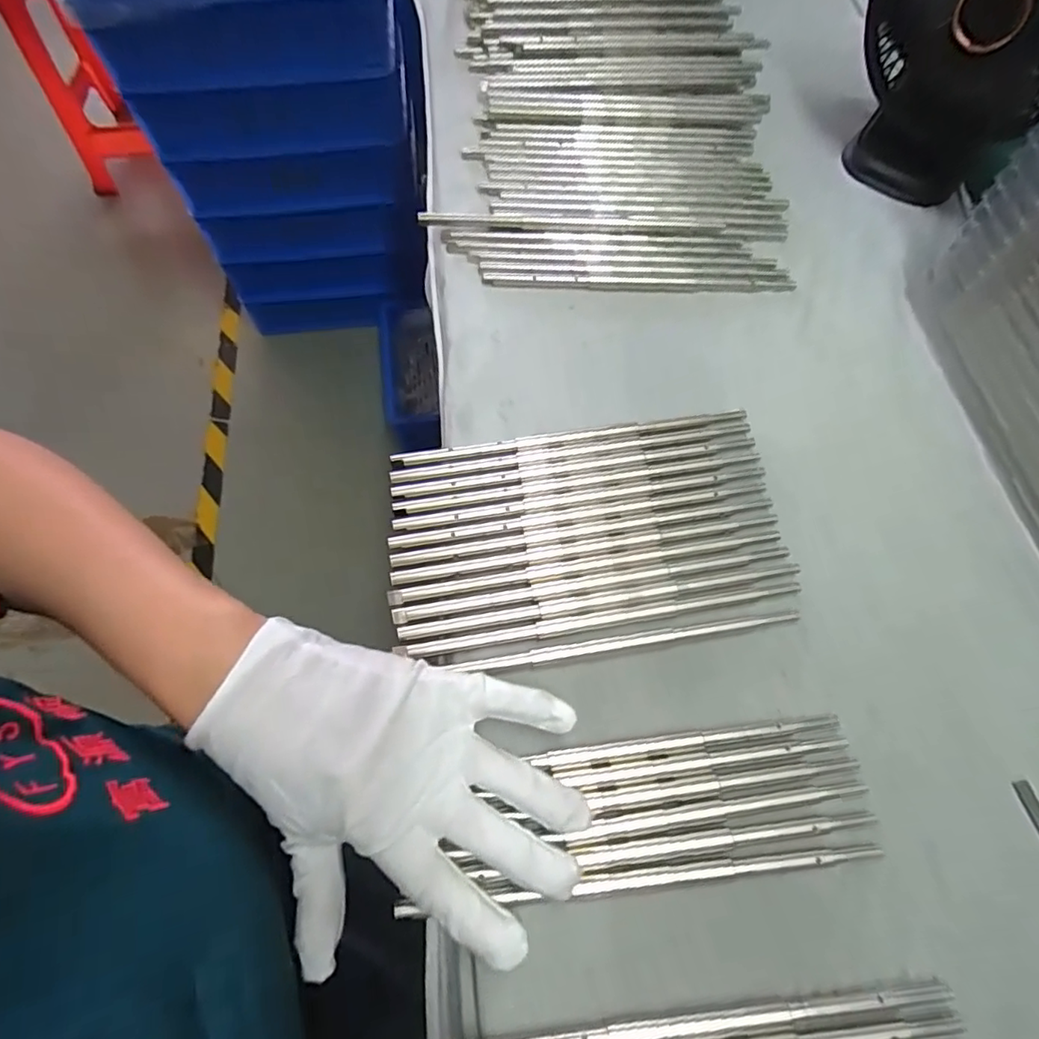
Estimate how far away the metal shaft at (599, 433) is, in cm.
34.5
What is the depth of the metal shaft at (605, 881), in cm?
25.5
